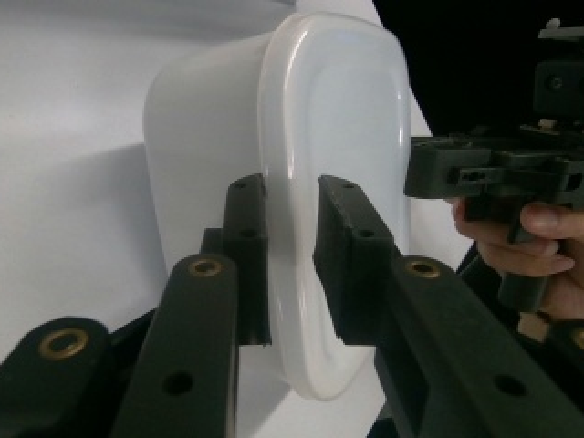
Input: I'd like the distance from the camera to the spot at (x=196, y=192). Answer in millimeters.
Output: Approx. 153 mm
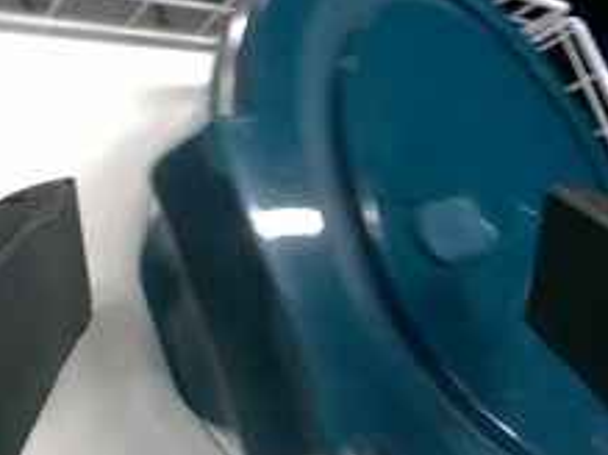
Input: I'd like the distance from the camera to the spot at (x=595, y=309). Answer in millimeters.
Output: Approx. 98 mm
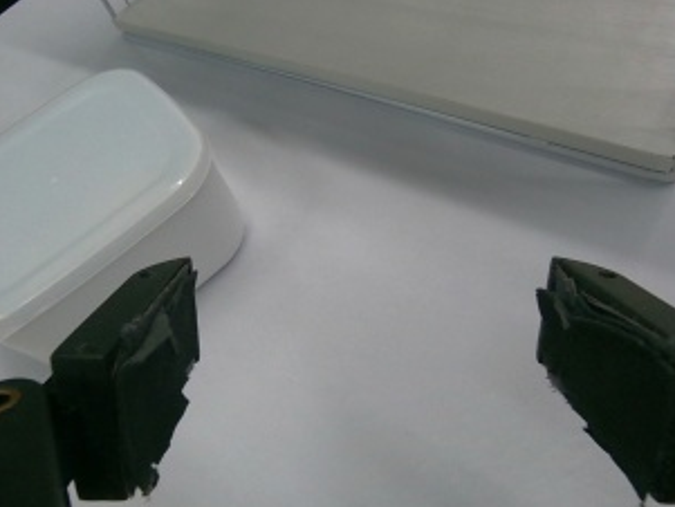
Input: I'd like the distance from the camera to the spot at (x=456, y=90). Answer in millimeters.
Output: Approx. 254 mm
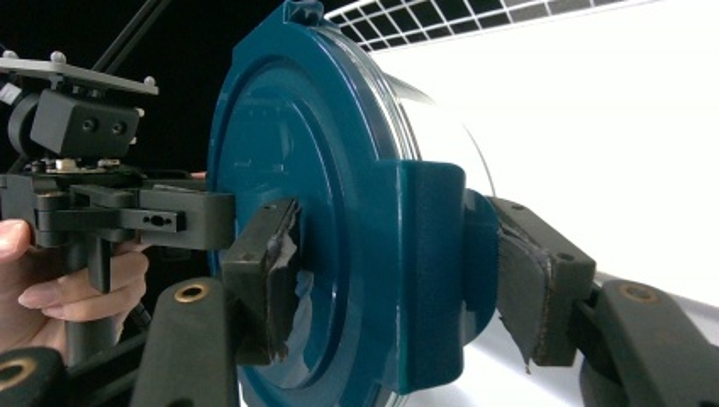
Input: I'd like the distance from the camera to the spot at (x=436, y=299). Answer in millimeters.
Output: Approx. 73 mm
